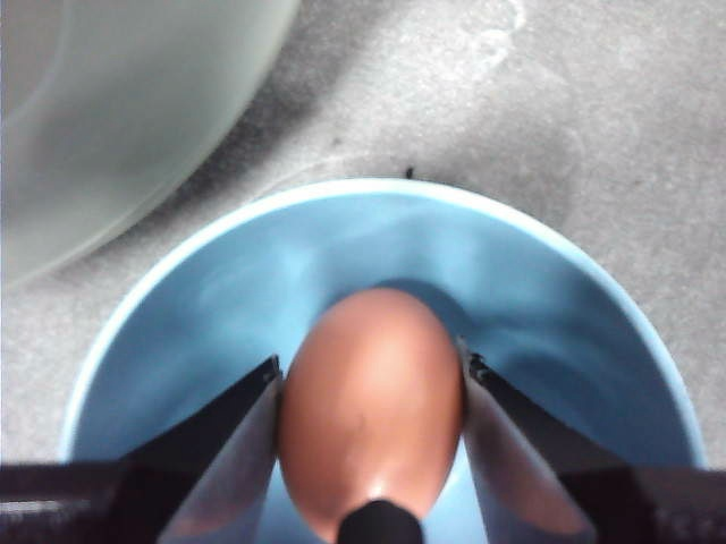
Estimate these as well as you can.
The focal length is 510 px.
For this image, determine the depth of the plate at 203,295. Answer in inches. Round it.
4 inches

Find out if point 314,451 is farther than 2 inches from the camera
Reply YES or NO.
YES

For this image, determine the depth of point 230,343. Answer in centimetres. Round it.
13 centimetres

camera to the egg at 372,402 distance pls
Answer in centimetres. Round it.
10 centimetres

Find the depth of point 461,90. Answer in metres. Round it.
0.15 metres

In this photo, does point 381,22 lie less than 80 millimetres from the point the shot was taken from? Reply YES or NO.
NO

